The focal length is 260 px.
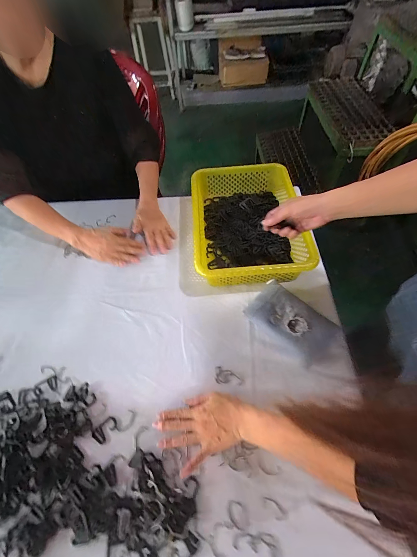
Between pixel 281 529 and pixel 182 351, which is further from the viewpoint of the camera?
pixel 182 351

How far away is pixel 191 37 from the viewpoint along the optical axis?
7.035 ft

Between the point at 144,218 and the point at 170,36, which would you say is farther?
the point at 170,36

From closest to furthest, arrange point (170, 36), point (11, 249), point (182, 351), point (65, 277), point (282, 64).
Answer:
point (182, 351)
point (65, 277)
point (11, 249)
point (170, 36)
point (282, 64)

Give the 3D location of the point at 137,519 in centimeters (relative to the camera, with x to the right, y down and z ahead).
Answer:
(-10.5, 35.6, 37.9)

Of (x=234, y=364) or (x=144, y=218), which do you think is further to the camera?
(x=144, y=218)

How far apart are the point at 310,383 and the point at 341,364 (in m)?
0.071

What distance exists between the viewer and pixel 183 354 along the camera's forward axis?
516 millimetres

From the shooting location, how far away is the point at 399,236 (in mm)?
497

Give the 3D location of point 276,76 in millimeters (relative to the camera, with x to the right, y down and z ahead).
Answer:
(585, -1751, 2218)

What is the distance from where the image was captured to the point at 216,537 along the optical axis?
0.367 metres

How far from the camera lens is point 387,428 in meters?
0.321

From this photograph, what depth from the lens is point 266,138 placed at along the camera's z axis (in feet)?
5.199

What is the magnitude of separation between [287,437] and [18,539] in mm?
420

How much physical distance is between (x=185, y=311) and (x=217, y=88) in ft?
8.301

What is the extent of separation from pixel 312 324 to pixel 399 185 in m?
0.270

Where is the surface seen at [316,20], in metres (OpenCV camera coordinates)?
(0.815, -1.956, 1.941)

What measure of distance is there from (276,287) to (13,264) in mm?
673

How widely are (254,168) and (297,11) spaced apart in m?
2.128

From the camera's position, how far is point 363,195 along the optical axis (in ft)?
1.305

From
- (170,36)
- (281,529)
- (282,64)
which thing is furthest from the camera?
(282,64)

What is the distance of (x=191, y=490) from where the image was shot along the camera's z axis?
394 mm

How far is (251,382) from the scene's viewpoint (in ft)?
1.556
